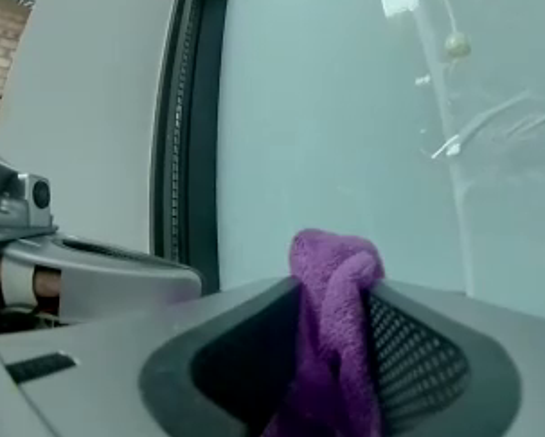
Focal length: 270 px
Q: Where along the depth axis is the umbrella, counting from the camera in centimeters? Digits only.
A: umbrella not visible
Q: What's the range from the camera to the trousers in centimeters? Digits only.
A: not visible
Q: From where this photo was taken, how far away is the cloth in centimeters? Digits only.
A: 10.8
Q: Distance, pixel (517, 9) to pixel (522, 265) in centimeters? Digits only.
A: 24.1
